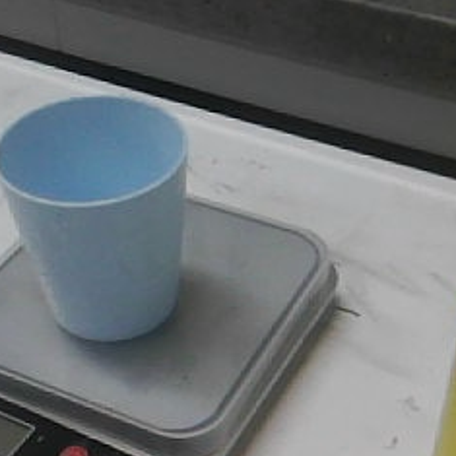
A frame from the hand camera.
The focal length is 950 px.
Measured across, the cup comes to 2.5 inches.
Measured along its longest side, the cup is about 3.9 inches.
